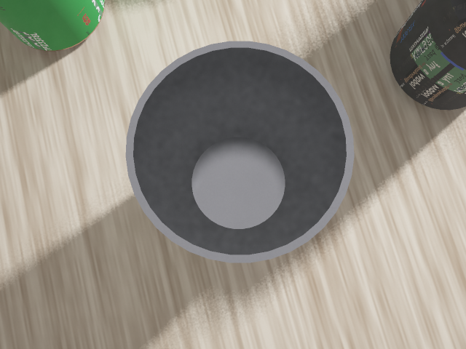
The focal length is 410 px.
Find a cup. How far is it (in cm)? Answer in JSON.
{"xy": [239, 151], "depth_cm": 25.5}
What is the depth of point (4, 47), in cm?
27.3
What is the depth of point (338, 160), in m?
0.17
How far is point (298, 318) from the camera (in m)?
0.24
